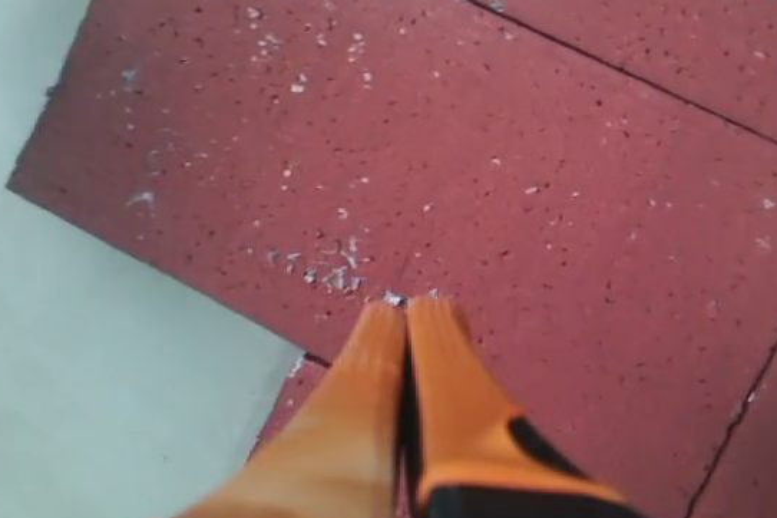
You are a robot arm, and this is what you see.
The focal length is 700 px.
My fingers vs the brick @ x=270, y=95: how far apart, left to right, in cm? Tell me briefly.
4.4 centimeters left.
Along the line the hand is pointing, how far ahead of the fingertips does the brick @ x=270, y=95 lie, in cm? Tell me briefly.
The brick @ x=270, y=95 is 11.8 centimeters ahead.
